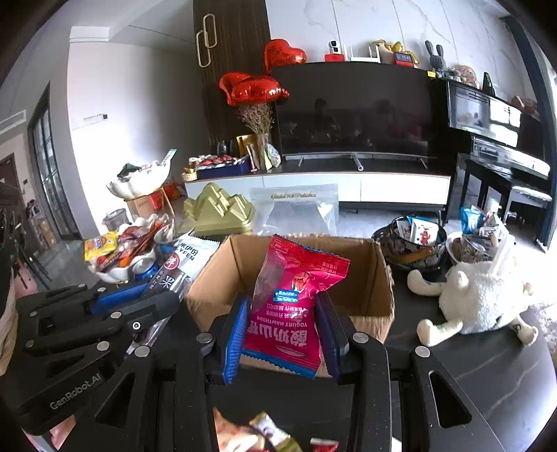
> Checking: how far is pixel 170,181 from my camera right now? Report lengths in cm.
261 centimeters.
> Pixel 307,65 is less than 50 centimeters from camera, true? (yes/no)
No.
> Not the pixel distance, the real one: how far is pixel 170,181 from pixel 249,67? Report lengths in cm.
195 centimeters.
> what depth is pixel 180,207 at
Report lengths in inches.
88 inches.
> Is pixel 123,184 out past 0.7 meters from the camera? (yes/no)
No.
